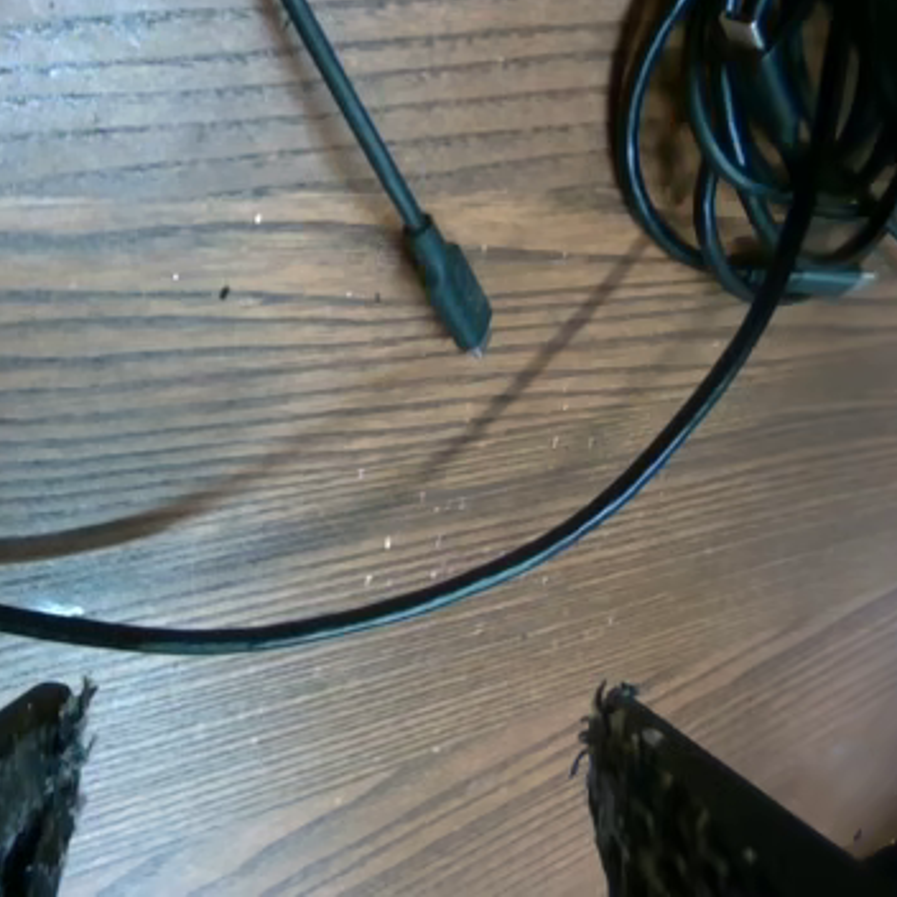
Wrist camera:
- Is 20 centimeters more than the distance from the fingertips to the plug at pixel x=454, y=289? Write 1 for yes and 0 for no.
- 1
